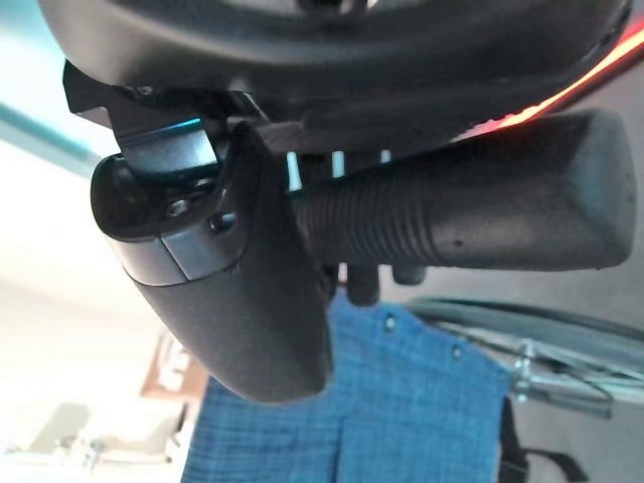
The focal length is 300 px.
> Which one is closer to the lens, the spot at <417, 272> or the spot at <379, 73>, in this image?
The spot at <379, 73>.
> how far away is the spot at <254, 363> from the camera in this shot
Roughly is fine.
The camera is 0.08m from the spot at <254, 363>.
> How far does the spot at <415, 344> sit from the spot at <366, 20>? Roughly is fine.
Just about 0.24m.
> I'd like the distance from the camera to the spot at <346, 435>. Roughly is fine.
0.19m or so.
